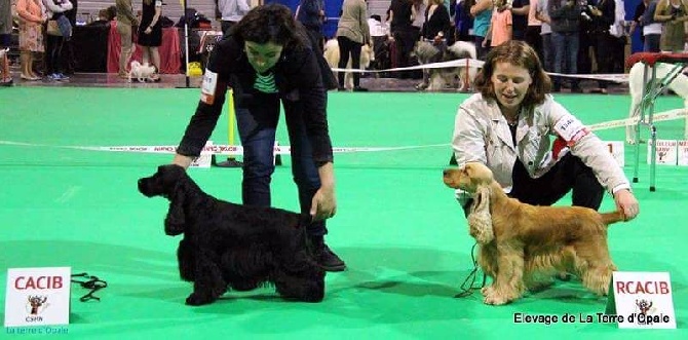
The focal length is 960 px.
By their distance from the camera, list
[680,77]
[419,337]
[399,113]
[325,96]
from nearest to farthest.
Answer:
[419,337]
[325,96]
[680,77]
[399,113]

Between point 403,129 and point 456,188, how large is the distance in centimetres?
557

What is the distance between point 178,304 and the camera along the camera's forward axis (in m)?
3.32

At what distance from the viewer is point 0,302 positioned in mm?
3289

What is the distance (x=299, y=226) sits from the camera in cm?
330

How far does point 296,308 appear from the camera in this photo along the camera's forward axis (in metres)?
3.28

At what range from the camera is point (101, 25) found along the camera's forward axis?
51.8 ft

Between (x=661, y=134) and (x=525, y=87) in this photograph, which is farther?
(x=661, y=134)

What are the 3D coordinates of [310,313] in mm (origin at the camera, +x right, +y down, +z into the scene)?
(-112, 484, 3227)

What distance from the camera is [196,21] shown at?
51.9 feet

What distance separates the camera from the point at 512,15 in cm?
1301

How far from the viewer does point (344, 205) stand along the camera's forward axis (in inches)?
203

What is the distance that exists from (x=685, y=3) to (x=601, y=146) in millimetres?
9025

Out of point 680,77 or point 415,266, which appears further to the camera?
point 680,77

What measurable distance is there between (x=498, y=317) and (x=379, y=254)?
101 cm

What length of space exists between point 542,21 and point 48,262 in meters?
9.44

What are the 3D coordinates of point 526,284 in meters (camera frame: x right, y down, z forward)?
(0.65, 0.41, 3.44)

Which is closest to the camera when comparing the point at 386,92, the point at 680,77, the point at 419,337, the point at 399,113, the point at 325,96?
the point at 419,337

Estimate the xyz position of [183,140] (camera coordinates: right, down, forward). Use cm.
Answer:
(-58, -11, 344)

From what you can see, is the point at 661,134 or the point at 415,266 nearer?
the point at 415,266

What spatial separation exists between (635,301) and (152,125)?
646cm

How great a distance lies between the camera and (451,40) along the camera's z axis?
14406mm

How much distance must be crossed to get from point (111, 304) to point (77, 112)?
6.93 m
